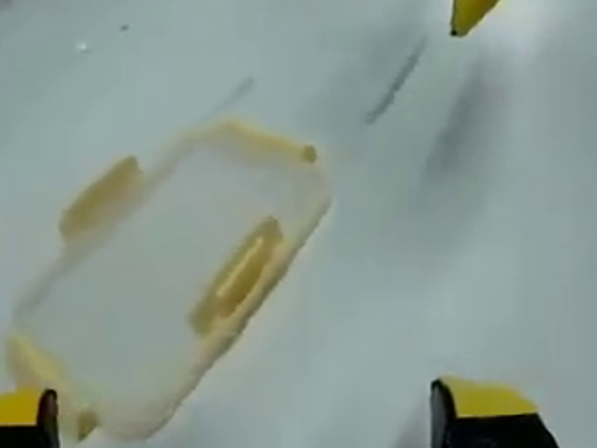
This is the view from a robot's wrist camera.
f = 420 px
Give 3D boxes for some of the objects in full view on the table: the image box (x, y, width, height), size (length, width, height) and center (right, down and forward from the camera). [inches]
clear plastic lid: [10, 121, 321, 317]; [7.8, 4.6, 1.3]; [-2.6, 0.4, 7.7] in

